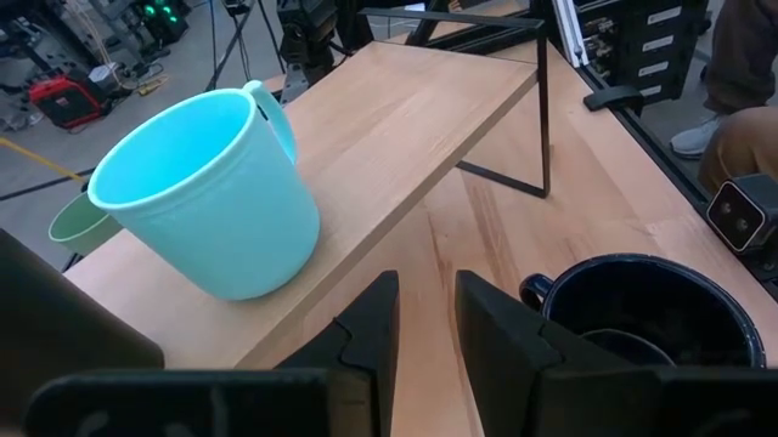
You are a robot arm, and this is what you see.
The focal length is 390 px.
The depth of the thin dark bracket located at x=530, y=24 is 276 mm.
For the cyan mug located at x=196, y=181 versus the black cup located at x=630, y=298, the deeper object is the black cup.
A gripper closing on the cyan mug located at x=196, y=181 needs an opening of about 113 mm.
